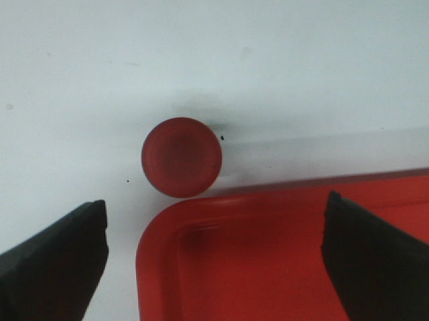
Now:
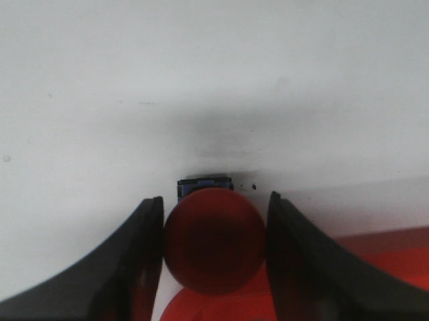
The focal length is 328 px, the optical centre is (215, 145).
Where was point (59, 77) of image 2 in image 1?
[54, 38]
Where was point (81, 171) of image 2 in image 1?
[72, 120]
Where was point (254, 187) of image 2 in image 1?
[222, 138]
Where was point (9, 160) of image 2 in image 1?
[8, 108]
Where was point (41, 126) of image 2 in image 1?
[37, 79]
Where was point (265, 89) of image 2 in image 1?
[233, 56]
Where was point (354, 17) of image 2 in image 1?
out of view
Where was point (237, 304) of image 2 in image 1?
[205, 235]
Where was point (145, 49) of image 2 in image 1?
[130, 17]
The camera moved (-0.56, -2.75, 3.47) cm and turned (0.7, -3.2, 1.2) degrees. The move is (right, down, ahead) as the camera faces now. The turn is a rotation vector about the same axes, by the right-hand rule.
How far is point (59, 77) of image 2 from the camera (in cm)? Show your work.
Match in image 1: (54, 38)
Lens distortion: small
Without the rotation = (54, 38) rotated by (-0.7, 3.2, -1.2) degrees = (75, 48)
Disparity in y = 48 - 77 = -29 px
Pixels from centre = 48 - 145 = -97 px
Depth = (focal length * move down - pixels from centre * move ahead) / disparity = (328 * (-2.75) - (-97) * 3.47) / (-29) = (-902 - (-336.59)) / (-29) = -565.41 / (-29) = 19.5 cm
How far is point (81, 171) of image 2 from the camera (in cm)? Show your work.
Match in image 1: (72, 120)
Lens distortion: small
Without the rotation = (72, 120) rotated by (-0.7, 3.2, -1.2) degrees = (93, 127)
Disparity in y = 127 - 171 = -44 px
Pixels from centre = 127 - 145 = -18 px
Depth = (focal length * move down - pixels from centre * move ahead) / disparity = (328 * (-2.75) - (-18) * 3.47) / (-44) = (-902 - (-62.46)) / (-44) = -839.54 / (-44) = 19.1 cm
